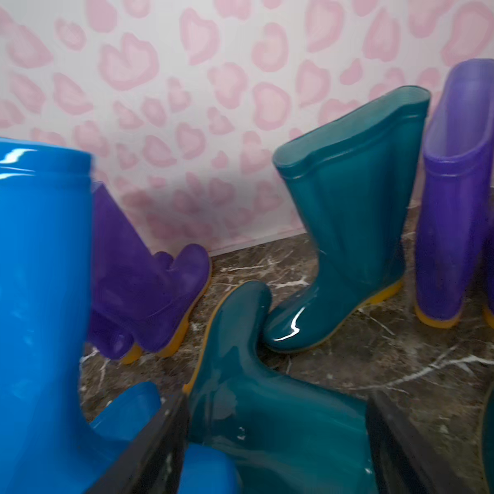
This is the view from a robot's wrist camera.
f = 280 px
**Question:** If the paper-stuffed teal boot at (347, 167) and the purple boot at (147, 290) were accidentally swapped, on which side of the paper-stuffed teal boot at (347, 167) would the purple boot at (147, 290) then be, right or left? Answer in JSON.
**Answer:** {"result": "right"}

**Question:** If the purple boot at (147, 290) were mistakenly moved to exactly where the paper-stuffed teal boot at (347, 167) is, would it shift to the left or right? Answer in JSON.
**Answer:** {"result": "right"}

**Question:** Leaving out the nearer of the purple boot at (147, 290) and the paper-stuffed teal boot at (347, 167) to the camera, is the purple boot at (147, 290) the one left? Answer in JSON.
**Answer:** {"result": "yes"}

**Question:** If someone denied that the paper-stuffed teal boot at (347, 167) is nearer the camera than the purple boot at (147, 290), would they be right or wrong? Answer in JSON.
**Answer:** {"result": "wrong"}

**Question:** Rotating the picture 90 degrees counterclockwise, which would sit farther left, the purple boot at (147, 290) or the paper-stuffed teal boot at (347, 167)? Answer in JSON.
**Answer:** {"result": "the paper-stuffed teal boot"}

